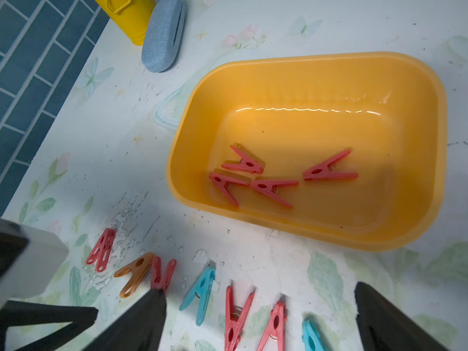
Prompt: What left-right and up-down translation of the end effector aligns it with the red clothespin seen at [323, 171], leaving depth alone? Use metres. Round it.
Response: 0.07 to the right; 0.00 up

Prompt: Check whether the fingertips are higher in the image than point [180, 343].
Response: yes

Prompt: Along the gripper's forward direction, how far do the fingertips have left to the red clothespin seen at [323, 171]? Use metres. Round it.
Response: 0.14

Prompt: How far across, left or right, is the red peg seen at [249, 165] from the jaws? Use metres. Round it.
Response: 0.01 to the left

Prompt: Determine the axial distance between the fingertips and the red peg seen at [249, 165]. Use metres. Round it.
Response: 0.18

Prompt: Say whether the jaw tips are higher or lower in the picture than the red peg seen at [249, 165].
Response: lower

